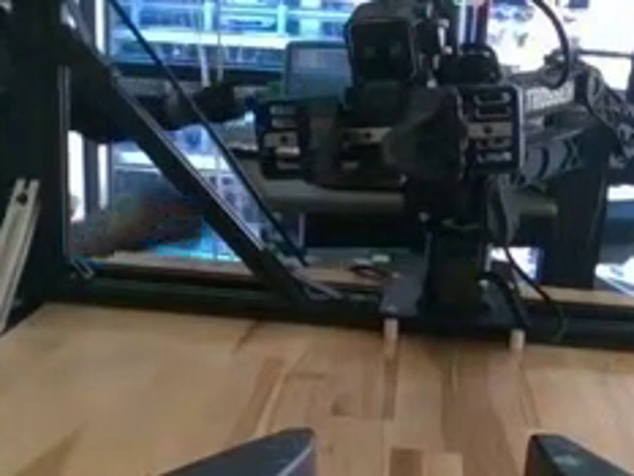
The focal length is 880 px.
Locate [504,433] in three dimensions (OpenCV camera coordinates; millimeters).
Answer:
(125, 130, 572)

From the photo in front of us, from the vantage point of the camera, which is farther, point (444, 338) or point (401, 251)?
point (401, 251)

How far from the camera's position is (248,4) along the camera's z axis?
3.224 meters

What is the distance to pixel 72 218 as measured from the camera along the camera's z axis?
2.610ft

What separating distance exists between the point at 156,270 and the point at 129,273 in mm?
25

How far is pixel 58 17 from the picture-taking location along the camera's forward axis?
28.78 inches

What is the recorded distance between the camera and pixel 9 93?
0.793 m

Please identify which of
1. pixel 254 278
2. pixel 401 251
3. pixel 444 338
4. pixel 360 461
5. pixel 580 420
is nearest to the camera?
pixel 360 461

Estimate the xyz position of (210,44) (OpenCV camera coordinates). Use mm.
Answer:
(-378, -687, 3268)

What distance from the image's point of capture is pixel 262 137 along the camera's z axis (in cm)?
62.0

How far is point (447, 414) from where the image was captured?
59.7cm

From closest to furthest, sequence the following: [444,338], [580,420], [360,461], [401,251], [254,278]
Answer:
[360,461] < [580,420] < [444,338] < [254,278] < [401,251]

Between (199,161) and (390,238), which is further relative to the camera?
(390,238)

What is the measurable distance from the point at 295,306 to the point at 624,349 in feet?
0.943

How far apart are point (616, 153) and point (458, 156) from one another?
0.404 metres

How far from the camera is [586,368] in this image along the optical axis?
0.697 m

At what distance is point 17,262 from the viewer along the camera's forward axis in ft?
2.428

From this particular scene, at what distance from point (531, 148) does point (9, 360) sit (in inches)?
19.66

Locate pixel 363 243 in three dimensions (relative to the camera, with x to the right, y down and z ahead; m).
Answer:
(0.051, 0.007, 0.953)

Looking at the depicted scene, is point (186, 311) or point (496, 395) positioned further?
point (186, 311)

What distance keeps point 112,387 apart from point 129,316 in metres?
0.157

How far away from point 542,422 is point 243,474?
543 millimetres

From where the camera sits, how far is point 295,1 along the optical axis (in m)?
3.194
